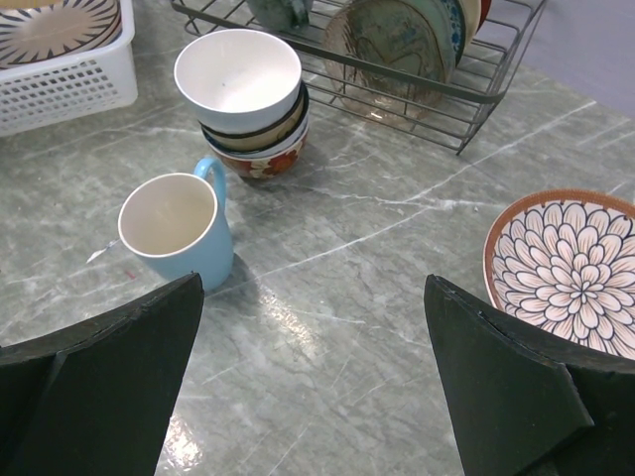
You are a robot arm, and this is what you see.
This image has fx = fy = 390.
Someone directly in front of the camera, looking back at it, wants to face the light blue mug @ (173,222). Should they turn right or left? Right
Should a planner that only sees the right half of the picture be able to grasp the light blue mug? No
